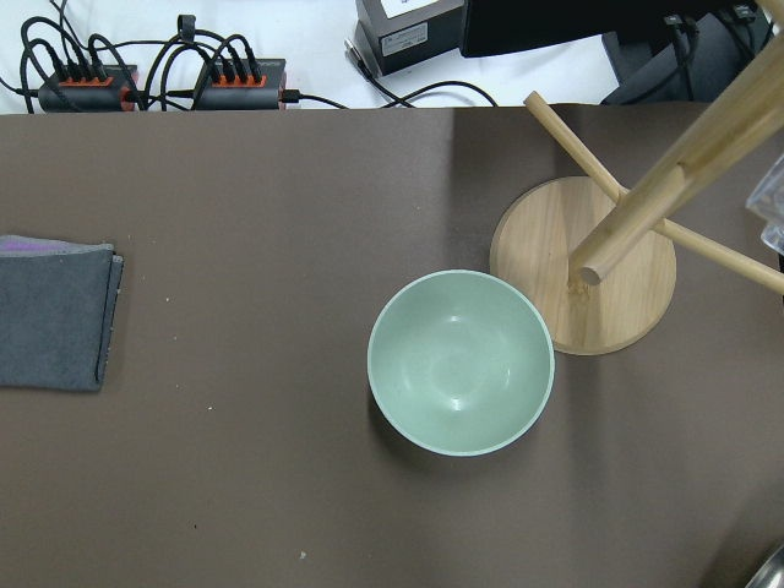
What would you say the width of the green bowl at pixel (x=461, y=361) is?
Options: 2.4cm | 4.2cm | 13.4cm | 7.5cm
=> 13.4cm
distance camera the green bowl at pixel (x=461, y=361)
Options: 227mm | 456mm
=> 456mm
